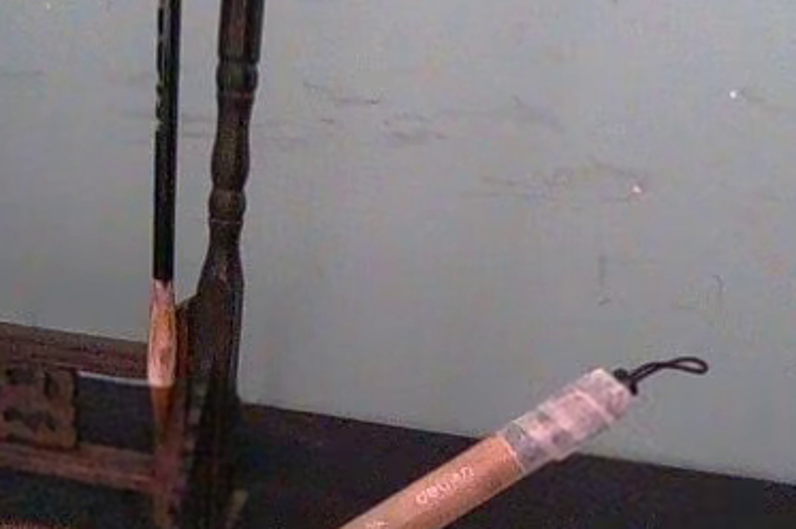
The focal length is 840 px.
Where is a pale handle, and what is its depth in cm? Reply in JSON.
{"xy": [543, 438], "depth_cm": 21.1}
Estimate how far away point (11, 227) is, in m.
0.482
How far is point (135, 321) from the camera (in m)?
0.494
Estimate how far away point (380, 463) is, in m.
0.453
